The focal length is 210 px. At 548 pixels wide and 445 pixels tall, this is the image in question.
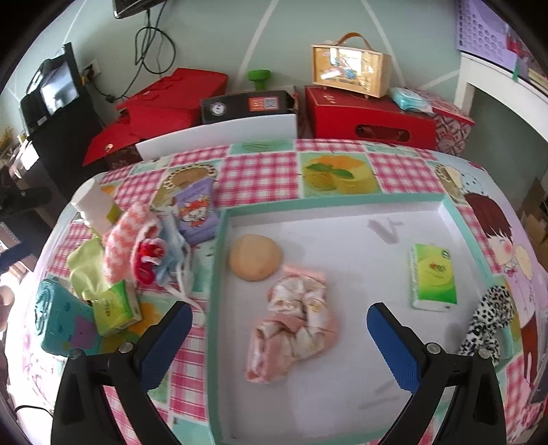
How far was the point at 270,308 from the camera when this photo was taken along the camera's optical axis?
0.163 m

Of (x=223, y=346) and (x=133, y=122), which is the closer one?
(x=223, y=346)

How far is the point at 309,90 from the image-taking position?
0.469 metres

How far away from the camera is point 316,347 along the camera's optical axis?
0.463 feet

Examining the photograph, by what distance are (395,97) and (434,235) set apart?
0.435 m

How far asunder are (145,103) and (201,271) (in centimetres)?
44.4

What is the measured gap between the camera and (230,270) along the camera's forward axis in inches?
8.21

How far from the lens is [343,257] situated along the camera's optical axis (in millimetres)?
207

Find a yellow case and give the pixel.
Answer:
(349, 65)

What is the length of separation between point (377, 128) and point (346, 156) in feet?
0.609

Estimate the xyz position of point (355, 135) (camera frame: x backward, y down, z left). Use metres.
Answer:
(-0.408, -0.238, -0.175)

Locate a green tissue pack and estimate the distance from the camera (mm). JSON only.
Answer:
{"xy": [433, 277], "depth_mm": 155}

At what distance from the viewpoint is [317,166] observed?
0.989ft

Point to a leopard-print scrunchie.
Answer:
[483,322]

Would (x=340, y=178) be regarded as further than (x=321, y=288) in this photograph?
Yes

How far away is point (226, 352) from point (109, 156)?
2.643ft

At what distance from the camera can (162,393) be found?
13.9cm

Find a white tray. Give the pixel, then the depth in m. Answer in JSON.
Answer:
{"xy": [219, 274], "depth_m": 0.191}

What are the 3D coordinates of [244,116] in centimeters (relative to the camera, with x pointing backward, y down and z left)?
(-37.6, -25.8, 6.9)

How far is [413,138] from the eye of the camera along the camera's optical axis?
0.392 meters

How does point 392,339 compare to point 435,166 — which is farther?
point 435,166

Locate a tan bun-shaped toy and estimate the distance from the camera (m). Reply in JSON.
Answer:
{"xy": [255, 257], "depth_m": 0.196}

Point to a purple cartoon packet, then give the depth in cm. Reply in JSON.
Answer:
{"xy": [197, 212], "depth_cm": 24.4}
